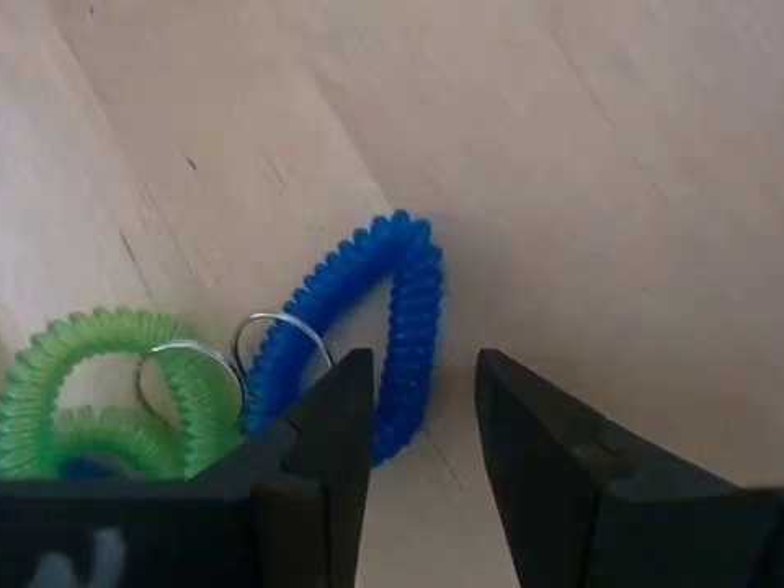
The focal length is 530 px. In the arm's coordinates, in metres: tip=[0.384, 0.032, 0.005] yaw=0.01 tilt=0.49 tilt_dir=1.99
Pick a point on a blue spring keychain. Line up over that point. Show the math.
Blue spring keychain: pixel (381, 335)
Spot straight below the gripper: (432, 385)
Gap right in the picture ~ -0.012 m
Gap up in the picture ~ 0.010 m
Picture right, in the arm's axes = (cos(yaw), sin(yaw)) = (cos(0.01), sin(0.01)) = (1.000, 0.010)
Picture up, in the arm's axes = (-sin(yaw), cos(yaw)) = (-0.010, 1.000)
Move = gap right * picture right + gap up * picture up = -0.012 * (1.000, 0.010) + 0.010 * (-0.010, 1.000) = (-0.012, 0.010) m
Goal = tip + move = (0.384, 0.032) + (-0.012, 0.010) = (0.372, 0.042) m
Distance to move = sqrt((-0.012)**2 + 0.010**2) = 0.016 m
Already lined up (within 0.02 m)? 0.016 < 0.02, so yes
